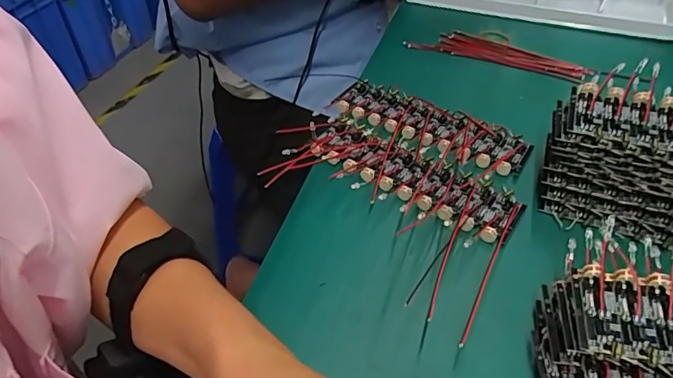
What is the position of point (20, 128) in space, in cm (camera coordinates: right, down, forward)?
(-14.4, -2.8, 21.2)

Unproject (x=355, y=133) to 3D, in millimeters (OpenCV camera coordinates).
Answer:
(15, -44, 373)

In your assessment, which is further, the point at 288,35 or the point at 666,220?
the point at 288,35

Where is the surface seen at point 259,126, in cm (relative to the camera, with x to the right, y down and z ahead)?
(-11.4, -9.3, 69.3)

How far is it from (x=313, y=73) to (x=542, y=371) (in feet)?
1.666

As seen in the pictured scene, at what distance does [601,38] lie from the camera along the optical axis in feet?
1.657

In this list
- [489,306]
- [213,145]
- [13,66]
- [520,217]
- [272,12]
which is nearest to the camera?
[13,66]

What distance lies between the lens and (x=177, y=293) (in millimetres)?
233

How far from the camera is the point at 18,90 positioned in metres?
0.215

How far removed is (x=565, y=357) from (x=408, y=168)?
0.164 m

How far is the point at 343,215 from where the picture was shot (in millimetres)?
316

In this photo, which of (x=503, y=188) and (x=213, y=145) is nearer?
(x=503, y=188)

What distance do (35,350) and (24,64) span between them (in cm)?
13.7

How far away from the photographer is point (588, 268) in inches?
9.30

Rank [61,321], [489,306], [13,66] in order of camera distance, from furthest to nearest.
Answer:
[489,306]
[61,321]
[13,66]

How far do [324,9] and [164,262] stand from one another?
0.460 meters

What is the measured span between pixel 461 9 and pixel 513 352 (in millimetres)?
416

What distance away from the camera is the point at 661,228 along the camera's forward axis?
30.0 cm

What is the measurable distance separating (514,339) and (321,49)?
50.2cm

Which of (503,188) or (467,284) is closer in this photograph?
(467,284)

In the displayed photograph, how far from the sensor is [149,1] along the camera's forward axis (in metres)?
1.973

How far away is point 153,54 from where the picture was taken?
199.1 cm

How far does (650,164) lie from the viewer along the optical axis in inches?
11.17
